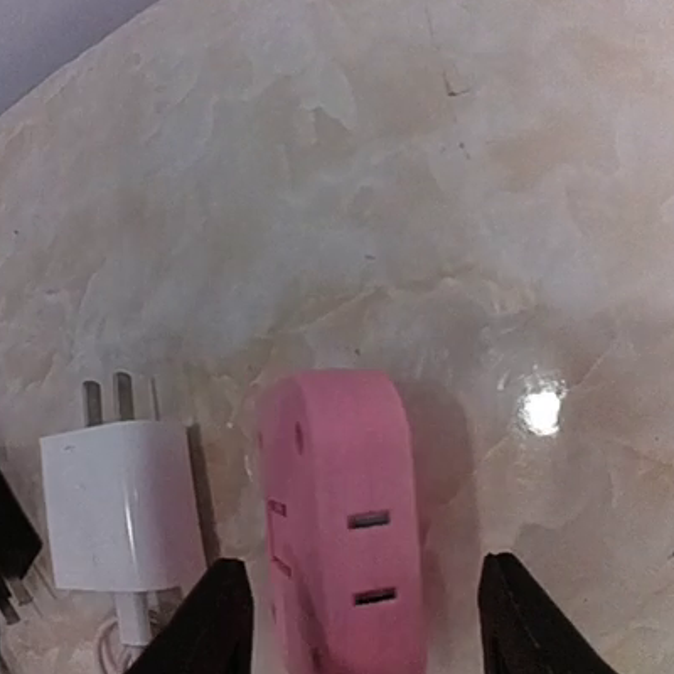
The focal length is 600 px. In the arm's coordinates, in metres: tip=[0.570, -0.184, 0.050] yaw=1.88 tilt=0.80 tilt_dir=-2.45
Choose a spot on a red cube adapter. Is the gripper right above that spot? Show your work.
Red cube adapter: at (339, 481)
Where the gripper would land: (364, 582)
Gap right in the picture: about -0.001 m
Gap up in the picture: about 0.018 m
Picture right, in the arm's axes = (cos(yaw), sin(yaw)) = (cos(1.88), sin(1.88)) = (-0.304, 0.953)
Picture up, in the arm's axes = (-sin(yaw), cos(yaw)) = (-0.953, -0.304)
Move = gap right * picture right + gap up * picture up = -0.001 * (-0.304, 0.953) + 0.018 * (-0.953, -0.304) = (-0.017, -0.006) m
New position = tip + move = (0.570, -0.184) + (-0.017, -0.006) = (0.553, -0.190) m
Length of the move = sqrt((-0.017)^2 + (-0.006)^2) = 0.018 m
Lined up (within 0.02 m)? 0.018 < 0.02, so yes
